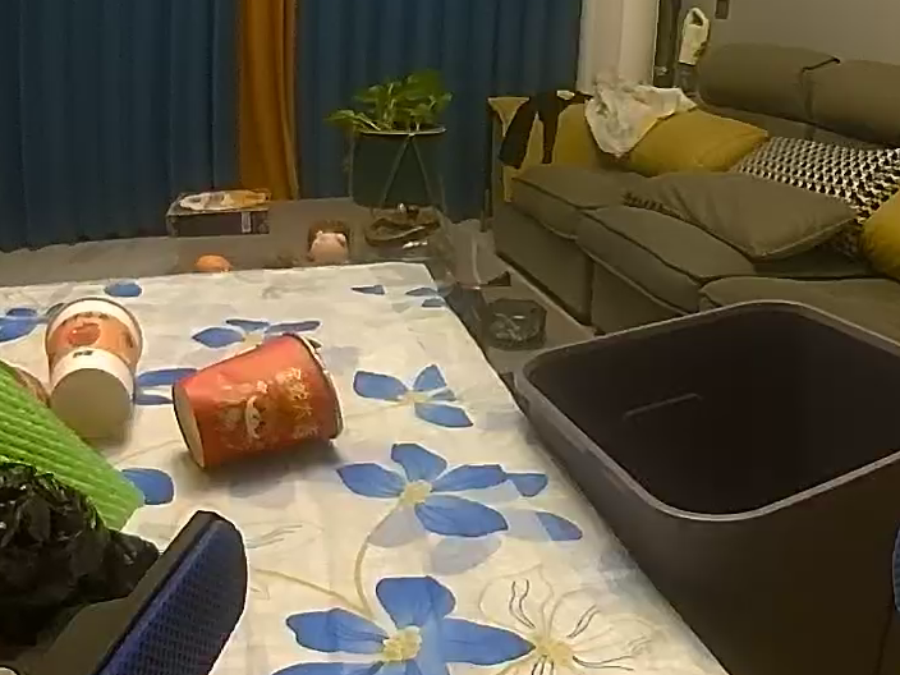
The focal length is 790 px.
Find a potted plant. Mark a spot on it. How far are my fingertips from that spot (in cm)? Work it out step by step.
Where the fingertips would meet: at (568, 522), depth ≈ 12.9 cm
Potted plant: at (393, 127), depth ≈ 153.9 cm
Ahead = object depth − fingertip depth = 153.9 − 12.9 = 141.0 cm
Right of the fingertips ≈ -33.9 cm
Down from the fingertips ≈ -39.2 cm
Distance = √(ahead² + right² + down²) = √(141.0² + (-33.9)² + (-39.2)²) = 150.2 cm
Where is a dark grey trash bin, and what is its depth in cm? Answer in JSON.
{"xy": [756, 450], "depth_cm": 60.4}
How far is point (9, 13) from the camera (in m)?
2.572
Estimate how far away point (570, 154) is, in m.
2.981
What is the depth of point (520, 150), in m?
2.966
